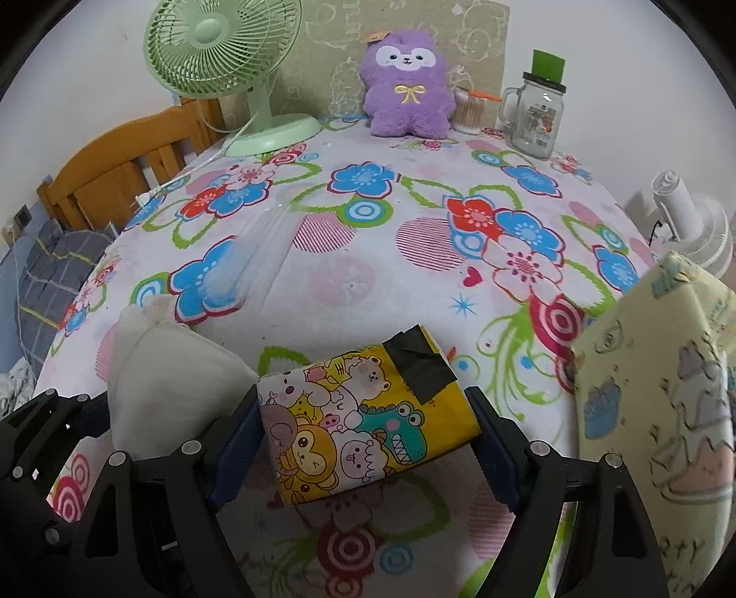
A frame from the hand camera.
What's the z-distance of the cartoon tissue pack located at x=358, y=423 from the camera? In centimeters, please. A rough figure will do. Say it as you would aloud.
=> Nine centimetres.
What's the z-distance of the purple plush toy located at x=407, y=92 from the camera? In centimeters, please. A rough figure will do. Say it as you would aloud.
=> Thirty-one centimetres.
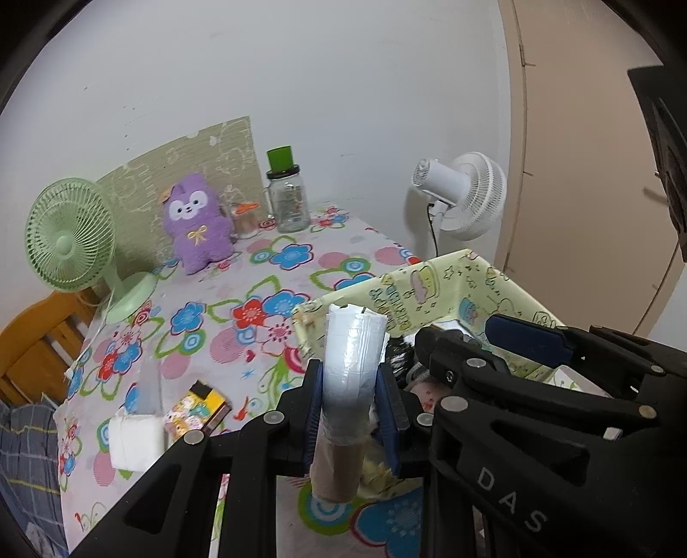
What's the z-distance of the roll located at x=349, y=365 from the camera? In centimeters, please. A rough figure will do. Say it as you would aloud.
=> Ten centimetres.
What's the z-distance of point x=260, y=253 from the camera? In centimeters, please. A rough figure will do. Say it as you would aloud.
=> Fifty-one centimetres.
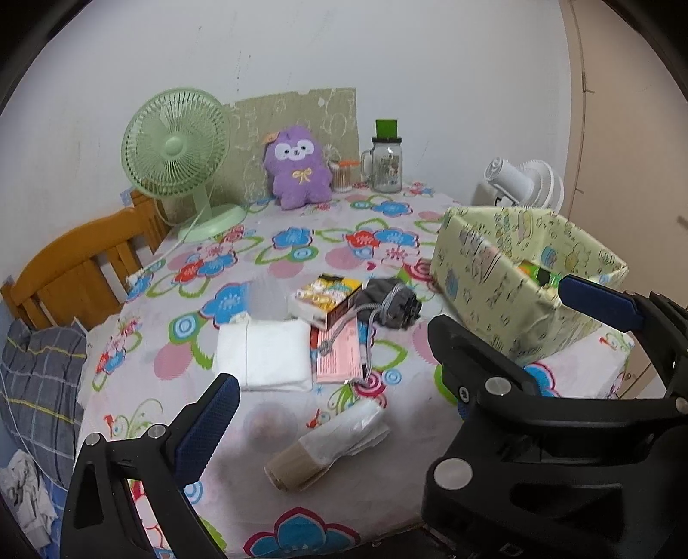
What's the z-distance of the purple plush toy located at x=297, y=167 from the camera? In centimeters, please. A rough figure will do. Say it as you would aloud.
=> Fifty-three centimetres.
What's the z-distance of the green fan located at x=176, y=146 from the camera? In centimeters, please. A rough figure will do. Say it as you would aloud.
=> Thirty-three centimetres.
